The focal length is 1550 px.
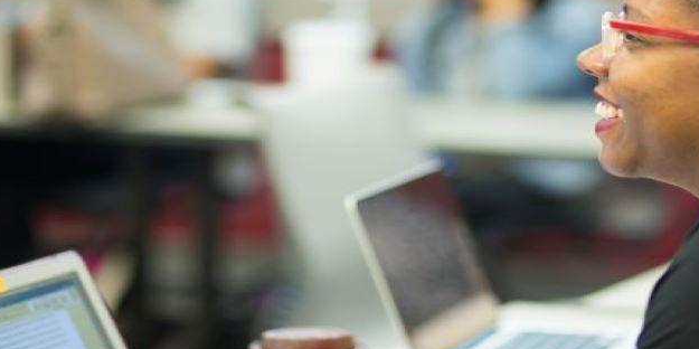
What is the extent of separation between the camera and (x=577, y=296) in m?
5.52

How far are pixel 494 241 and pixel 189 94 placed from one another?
3.02ft

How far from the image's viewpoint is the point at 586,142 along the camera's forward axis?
3.70m

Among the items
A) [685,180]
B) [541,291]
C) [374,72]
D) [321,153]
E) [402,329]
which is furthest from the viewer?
[541,291]

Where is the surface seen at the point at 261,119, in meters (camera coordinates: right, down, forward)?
(-0.15, -0.09, 2.60)

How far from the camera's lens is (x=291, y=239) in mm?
2581

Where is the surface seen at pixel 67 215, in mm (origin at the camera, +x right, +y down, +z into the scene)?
(-1118, 162, 6208)

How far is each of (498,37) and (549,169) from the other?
1.61ft

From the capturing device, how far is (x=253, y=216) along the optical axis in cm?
623

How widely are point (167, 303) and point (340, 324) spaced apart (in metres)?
3.04

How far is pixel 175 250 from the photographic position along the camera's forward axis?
6.27 meters

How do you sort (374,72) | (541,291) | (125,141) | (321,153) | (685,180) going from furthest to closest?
(541,291)
(125,141)
(374,72)
(321,153)
(685,180)

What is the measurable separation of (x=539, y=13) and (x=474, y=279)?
2475 millimetres

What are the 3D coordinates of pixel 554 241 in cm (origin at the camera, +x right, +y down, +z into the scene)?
(73, 24, 548)

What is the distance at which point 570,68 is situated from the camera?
4.36 metres

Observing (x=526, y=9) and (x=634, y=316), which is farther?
(x=526, y=9)

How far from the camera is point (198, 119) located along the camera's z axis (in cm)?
400

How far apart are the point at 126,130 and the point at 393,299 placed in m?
2.27

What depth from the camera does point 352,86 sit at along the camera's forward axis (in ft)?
9.32

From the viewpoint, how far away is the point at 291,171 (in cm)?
256

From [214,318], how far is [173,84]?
2.49 ft

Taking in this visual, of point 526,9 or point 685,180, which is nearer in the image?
point 685,180

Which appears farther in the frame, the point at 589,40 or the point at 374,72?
the point at 589,40
